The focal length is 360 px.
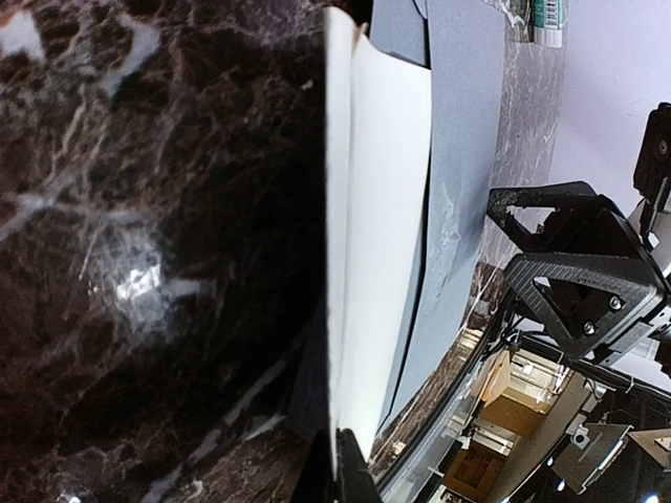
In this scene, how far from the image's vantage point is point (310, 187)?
7.9 cm

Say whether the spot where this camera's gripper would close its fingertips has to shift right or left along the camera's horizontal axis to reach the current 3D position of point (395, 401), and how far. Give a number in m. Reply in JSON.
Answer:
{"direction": "right", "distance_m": 0.035}

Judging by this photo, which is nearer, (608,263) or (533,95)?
(608,263)

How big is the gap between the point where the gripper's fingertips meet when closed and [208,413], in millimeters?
38

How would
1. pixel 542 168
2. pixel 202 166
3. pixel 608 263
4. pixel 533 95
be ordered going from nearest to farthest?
pixel 202 166
pixel 608 263
pixel 533 95
pixel 542 168

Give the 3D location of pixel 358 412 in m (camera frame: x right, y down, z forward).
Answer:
(0.012, 0.058, 0.123)

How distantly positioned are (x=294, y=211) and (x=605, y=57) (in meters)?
0.70

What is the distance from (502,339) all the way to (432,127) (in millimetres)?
520

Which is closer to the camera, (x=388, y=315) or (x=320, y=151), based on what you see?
(x=320, y=151)

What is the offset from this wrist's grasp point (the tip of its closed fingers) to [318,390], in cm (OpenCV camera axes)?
(-0.5, -1.5, 0.5)

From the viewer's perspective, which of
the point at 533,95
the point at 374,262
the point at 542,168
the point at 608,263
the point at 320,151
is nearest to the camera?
the point at 320,151

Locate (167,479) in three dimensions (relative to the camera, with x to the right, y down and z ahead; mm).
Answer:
(-39, 56, 70)

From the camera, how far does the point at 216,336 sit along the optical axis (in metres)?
0.07

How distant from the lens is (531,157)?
317 millimetres

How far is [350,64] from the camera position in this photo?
71 mm

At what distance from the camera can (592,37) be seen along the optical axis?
431mm

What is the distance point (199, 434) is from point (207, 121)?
2.73 inches

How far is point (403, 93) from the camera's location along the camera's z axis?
0.09 metres

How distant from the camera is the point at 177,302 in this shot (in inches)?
2.39

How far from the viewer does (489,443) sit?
15.268 feet

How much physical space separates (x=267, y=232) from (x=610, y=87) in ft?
2.30

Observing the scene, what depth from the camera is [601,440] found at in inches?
25.03

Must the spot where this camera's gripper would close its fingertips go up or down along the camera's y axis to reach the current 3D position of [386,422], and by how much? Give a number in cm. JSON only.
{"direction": "down", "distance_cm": 4.2}

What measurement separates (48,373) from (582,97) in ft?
2.41

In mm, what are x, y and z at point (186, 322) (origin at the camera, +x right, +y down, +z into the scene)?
(-26, 13, 64)

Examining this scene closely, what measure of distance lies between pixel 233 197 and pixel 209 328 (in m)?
0.03

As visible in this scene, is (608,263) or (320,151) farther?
(608,263)
